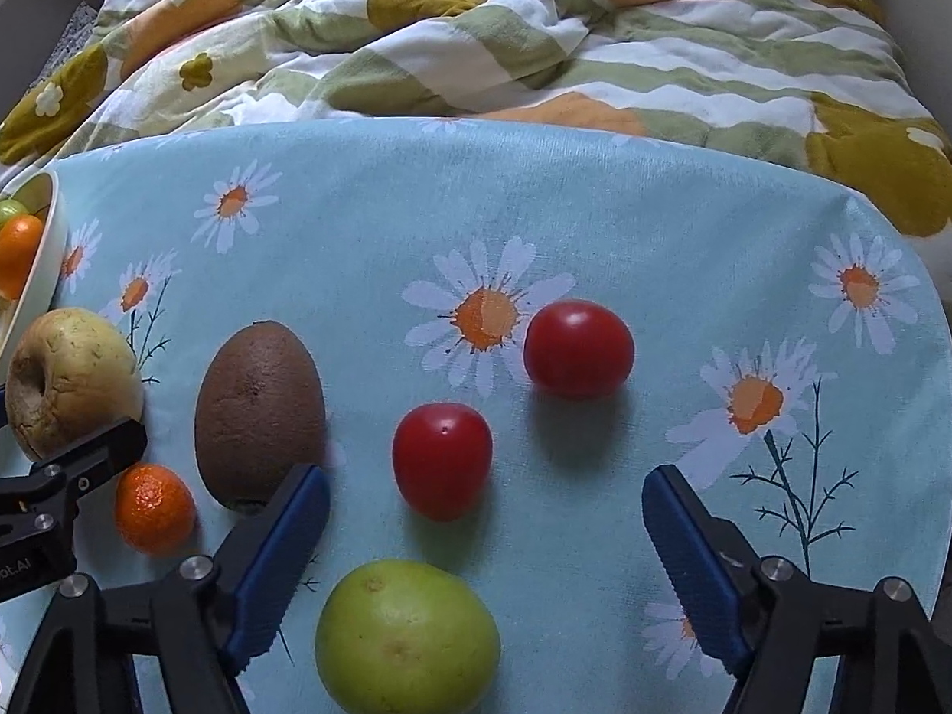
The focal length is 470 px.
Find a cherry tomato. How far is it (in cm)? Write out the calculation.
Location: (441, 445)
Edge pixels: (392, 462), (490, 462)
Size in pixels = 490 - 392 = 98 px
Actual size: about 2.8 cm
Depth = focal length * actual size / size in pixels = 470 * 2.8 / 98 = 13.4 cm
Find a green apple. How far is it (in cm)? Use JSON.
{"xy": [406, 642], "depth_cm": 9.4}
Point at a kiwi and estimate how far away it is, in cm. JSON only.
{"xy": [258, 425], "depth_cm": 12.9}
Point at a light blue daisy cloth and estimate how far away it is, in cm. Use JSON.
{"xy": [793, 362], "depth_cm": 14.2}
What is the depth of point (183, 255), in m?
0.201
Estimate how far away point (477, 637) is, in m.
0.101
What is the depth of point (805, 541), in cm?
12.1
